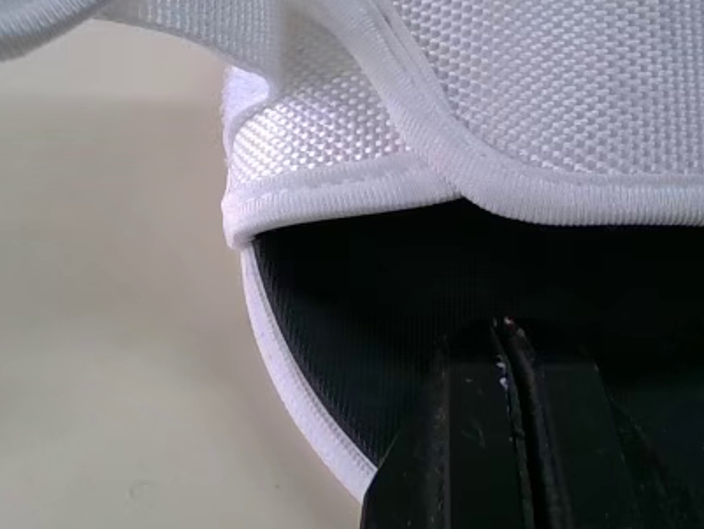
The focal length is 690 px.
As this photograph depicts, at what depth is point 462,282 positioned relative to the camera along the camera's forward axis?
101mm

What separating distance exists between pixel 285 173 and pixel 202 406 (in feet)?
0.13

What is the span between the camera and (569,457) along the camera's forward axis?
0.199 ft

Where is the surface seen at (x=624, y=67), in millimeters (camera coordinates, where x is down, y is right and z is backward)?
(-27, 37, -90)

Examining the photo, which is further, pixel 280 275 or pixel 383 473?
pixel 280 275

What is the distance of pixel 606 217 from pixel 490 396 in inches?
1.24

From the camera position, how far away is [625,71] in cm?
9.0

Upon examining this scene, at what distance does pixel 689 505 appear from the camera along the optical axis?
6.0cm

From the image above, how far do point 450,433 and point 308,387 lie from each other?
3.3cm

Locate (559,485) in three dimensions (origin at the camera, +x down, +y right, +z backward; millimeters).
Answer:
(20, 18, -59)

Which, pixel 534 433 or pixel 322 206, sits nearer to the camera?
pixel 534 433

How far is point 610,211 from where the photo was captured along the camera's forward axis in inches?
3.34

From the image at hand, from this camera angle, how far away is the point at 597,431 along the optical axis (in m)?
0.06

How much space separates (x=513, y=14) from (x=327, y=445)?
6.4cm

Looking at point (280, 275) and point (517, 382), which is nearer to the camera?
point (517, 382)

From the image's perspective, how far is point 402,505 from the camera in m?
0.06

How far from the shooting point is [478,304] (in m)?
0.10

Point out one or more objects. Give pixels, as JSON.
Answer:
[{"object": "black insole", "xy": [699, 306]}]
